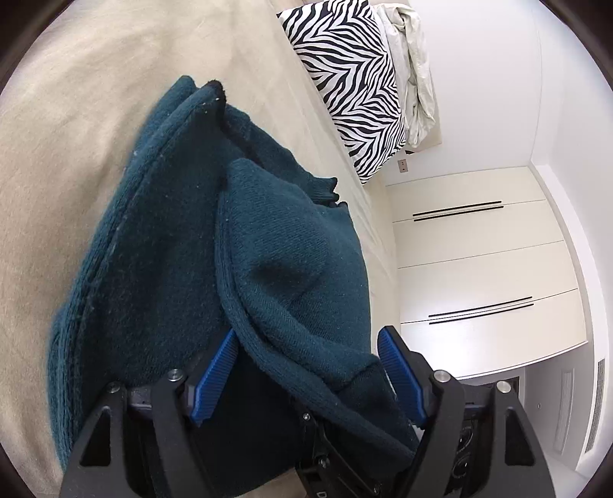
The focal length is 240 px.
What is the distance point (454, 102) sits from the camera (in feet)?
4.201

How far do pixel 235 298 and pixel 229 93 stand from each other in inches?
6.55

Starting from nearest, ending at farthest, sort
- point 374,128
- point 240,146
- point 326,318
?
point 326,318 < point 240,146 < point 374,128

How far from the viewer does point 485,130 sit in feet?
4.653

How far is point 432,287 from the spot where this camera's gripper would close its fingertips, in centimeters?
194.6

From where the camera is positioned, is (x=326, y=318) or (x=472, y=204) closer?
(x=326, y=318)

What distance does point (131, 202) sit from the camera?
0.073 m

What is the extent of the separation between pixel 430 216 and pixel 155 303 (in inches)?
92.60

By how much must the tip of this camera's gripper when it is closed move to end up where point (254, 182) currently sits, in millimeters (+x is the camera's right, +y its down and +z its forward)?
(-31, -85, 4)

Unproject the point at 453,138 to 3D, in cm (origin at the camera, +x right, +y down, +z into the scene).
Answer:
(133.9, -116.3, 161.5)

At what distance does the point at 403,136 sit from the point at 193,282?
0.843m

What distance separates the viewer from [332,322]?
0.409 ft

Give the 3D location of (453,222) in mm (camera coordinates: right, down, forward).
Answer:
(1373, -409, 1869)

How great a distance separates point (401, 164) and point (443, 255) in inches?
38.48

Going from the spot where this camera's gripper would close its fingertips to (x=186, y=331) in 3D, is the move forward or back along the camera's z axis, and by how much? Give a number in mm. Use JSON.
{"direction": "back", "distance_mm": 33}

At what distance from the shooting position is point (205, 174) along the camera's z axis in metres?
0.119

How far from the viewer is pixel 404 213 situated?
2171 millimetres

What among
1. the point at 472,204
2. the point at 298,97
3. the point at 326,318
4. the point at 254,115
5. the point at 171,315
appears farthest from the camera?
the point at 472,204

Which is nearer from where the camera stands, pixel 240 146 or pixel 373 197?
pixel 240 146

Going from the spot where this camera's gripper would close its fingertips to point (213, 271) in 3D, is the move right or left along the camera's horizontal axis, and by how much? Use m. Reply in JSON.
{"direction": "left", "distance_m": 0.048}

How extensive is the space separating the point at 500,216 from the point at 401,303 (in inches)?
51.87

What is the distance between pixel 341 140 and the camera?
1.891 ft

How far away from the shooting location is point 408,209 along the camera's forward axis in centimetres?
215.7

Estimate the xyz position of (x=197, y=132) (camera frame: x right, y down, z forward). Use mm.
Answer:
(-60, -74, 105)

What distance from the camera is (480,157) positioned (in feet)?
5.581

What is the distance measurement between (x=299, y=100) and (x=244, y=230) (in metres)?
0.306

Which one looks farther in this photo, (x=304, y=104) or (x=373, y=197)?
(x=373, y=197)
